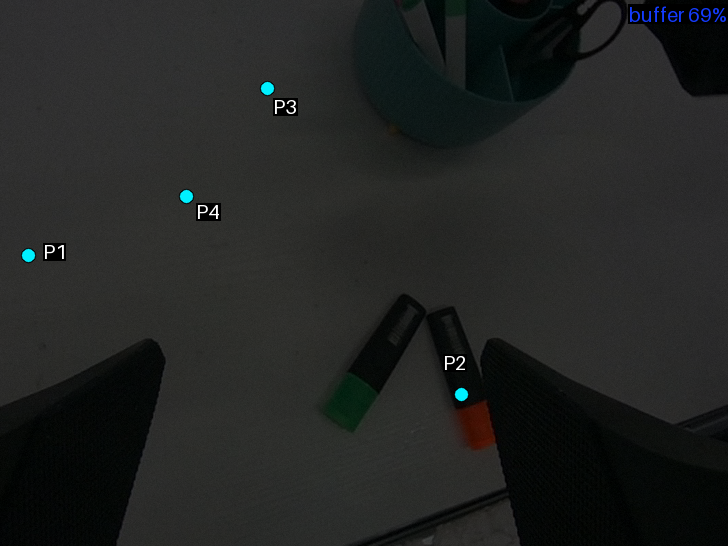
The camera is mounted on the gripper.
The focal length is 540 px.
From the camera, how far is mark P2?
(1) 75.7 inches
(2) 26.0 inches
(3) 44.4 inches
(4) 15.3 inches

(4)

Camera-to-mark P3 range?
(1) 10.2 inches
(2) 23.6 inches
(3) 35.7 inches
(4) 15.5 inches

(4)

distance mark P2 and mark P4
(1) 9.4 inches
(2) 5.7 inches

(1)

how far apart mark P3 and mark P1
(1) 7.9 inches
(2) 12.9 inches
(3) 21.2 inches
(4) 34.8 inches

(1)

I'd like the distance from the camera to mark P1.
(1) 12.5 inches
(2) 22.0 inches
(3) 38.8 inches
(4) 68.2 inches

(1)

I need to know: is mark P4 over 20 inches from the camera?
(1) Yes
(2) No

(2)

